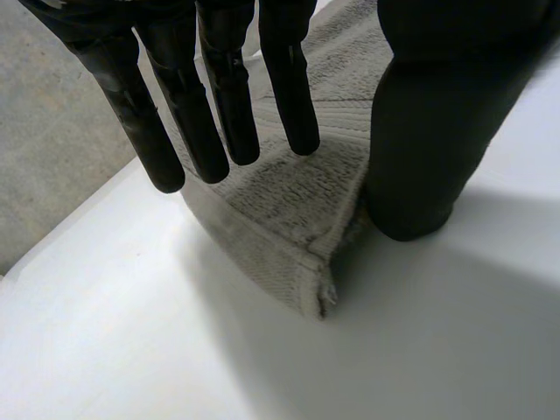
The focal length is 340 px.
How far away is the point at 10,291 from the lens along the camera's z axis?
1.442ft

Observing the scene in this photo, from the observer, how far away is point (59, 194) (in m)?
0.576

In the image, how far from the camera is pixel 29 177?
551 mm

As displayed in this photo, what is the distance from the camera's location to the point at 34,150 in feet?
1.797

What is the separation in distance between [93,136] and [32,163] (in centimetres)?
10.0

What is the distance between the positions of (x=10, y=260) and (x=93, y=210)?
0.191 metres

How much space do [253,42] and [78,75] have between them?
0.321 meters

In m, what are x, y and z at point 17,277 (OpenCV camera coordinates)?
(-0.365, 0.090, 0.471)

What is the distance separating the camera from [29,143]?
0.542m

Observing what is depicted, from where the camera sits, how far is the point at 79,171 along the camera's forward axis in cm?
58.4

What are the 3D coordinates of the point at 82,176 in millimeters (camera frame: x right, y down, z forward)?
(-341, -63, 587)

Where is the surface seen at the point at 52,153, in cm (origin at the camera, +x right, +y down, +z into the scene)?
(-37.5, -9.8, 56.0)

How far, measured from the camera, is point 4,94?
516 millimetres

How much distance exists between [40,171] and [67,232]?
0.138m

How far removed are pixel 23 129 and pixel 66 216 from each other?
15.1cm

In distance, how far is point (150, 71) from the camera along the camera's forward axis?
0.597 m

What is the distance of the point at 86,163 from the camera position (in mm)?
586
